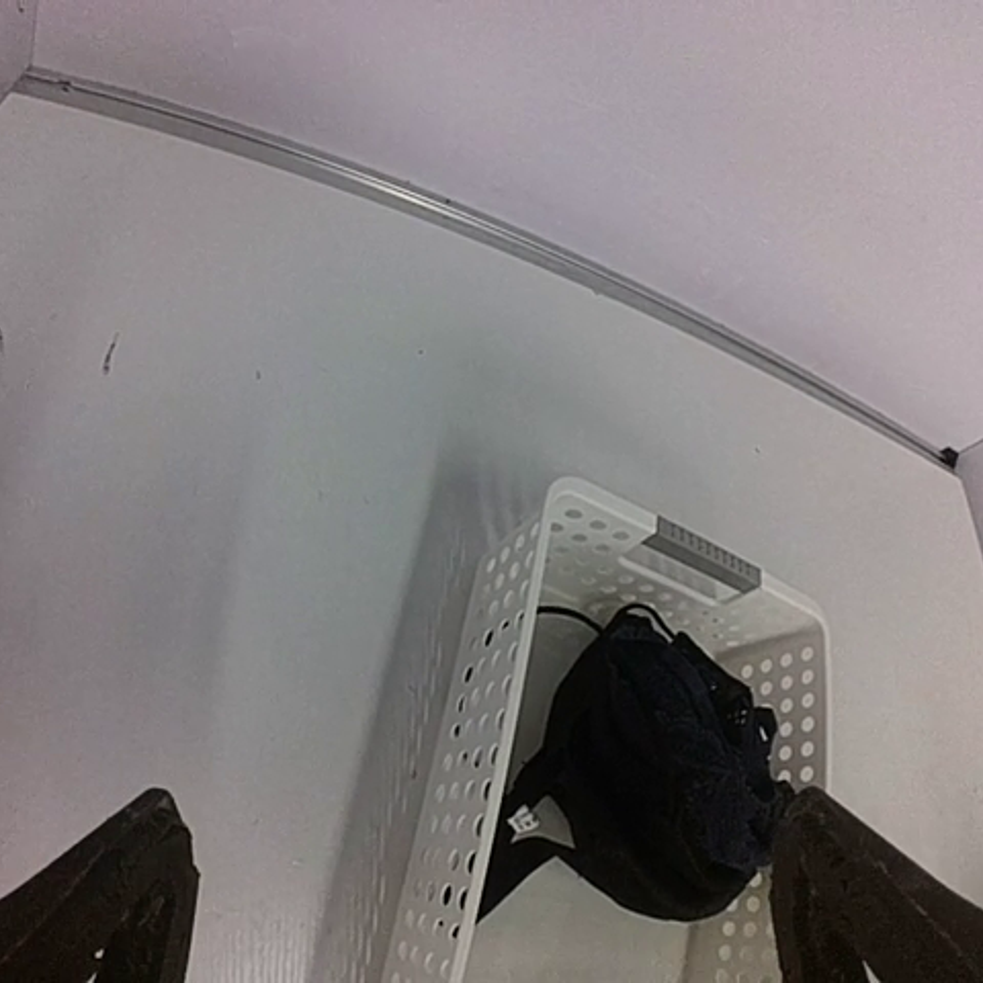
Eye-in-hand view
Q1. What direction, left or right, puts the gripper in line with the basket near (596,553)?
A1. right

Q2. How far ahead of the fingertips is the basket, measured along the gripper's pointing direction? Measure in metres.
A2. 0.245

Q3. How distant is the bag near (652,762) from the gripper fingertips? Measure in metres.
A3. 0.191

